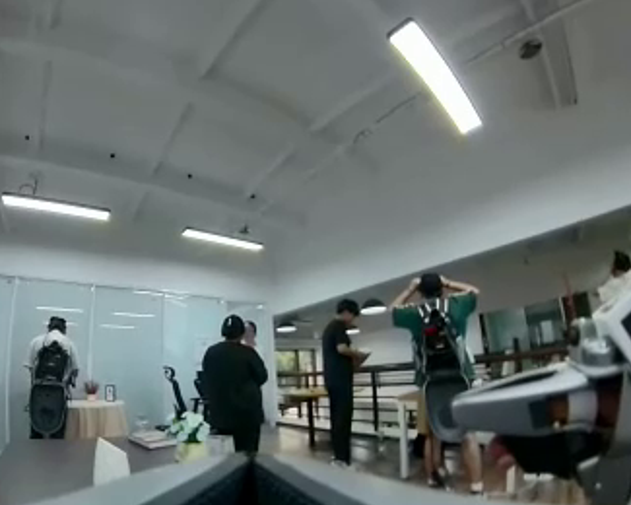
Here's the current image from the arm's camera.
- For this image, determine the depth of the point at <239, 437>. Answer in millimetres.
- 2018 mm
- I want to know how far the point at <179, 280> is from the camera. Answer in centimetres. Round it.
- 432 cm
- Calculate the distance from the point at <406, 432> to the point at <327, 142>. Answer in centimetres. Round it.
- 329 cm
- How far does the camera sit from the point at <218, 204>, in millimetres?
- 4107 mm
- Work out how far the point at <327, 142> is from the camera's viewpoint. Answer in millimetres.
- 3732 mm
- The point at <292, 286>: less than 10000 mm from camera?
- yes
